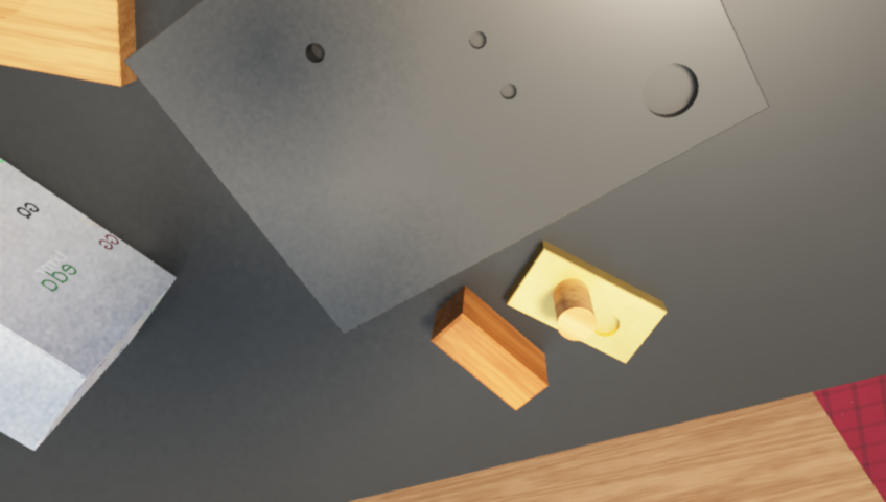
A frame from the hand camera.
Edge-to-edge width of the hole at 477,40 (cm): 0.6
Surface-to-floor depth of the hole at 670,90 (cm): 0.5
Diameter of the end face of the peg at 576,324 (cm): 1.6
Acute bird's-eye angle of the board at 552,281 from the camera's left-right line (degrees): 27
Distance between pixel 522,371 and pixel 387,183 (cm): 10.6
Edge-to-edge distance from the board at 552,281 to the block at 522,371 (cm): 0.9
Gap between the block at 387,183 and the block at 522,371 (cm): 1.9
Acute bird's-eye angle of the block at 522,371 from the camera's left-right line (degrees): 43
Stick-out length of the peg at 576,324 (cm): 2.5
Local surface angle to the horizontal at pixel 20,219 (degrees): 90
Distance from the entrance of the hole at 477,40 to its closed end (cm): 0.4
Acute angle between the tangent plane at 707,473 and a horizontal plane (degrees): 90
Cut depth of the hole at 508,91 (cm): 0.4
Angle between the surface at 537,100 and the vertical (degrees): 90
